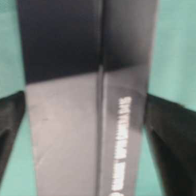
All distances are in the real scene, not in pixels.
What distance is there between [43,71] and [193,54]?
0.494 feet

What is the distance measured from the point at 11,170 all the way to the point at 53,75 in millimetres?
168

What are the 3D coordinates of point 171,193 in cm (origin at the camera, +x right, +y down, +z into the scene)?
(2.7, 3.5, 12.5)

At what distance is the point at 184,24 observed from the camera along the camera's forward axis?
8.93 inches

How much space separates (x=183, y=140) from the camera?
10.1 centimetres

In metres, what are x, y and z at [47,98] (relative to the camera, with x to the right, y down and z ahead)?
(-0.020, 0.000, 0.130)

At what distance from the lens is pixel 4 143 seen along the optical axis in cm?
13.9

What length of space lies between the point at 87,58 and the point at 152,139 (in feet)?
0.153

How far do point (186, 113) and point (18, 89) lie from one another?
0.138 meters

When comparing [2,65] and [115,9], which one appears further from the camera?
[2,65]

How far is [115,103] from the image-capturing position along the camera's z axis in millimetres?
134

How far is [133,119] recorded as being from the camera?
14.0 cm

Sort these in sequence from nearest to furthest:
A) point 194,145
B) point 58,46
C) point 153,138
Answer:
point 194,145
point 58,46
point 153,138

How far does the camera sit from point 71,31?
0.383 ft

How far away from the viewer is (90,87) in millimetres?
130

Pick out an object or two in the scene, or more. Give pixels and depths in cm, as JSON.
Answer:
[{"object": "box", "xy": [85, 57], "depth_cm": 12.3}]

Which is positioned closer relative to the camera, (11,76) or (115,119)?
(115,119)

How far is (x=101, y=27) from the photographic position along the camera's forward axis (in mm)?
117
